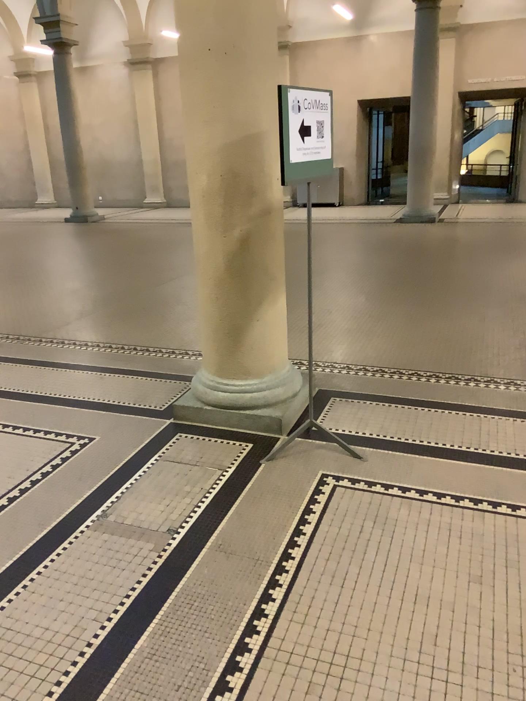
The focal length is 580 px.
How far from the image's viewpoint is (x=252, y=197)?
3.19 metres

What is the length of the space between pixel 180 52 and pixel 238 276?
1186 mm

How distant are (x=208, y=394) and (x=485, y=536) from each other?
5.73ft

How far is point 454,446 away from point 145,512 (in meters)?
1.65

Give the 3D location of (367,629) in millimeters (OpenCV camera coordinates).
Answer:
(359, 979, 1982)

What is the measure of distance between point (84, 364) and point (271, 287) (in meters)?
1.93

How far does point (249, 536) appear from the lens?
2.48 m

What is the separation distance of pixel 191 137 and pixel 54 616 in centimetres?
236

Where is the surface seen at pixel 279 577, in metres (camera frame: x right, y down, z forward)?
(0.07, 0.90, 2.23)

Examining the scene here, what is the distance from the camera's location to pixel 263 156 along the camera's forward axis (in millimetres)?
3158

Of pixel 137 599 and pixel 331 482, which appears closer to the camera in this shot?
pixel 137 599

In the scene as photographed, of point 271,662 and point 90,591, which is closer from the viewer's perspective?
point 271,662

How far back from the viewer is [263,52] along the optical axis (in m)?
3.02

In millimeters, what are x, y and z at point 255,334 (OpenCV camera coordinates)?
(-42, -51, 3402)

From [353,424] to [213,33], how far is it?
2.24m

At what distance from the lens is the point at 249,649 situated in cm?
193

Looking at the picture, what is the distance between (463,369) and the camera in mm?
4184

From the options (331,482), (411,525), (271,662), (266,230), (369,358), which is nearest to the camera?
(271,662)

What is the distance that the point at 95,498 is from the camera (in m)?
2.81

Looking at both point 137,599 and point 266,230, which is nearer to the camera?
point 137,599

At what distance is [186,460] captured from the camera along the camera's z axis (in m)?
3.13

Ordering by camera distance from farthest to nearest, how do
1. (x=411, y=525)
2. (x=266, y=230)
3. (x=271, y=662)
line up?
(x=266, y=230), (x=411, y=525), (x=271, y=662)

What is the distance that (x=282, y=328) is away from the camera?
3.57m
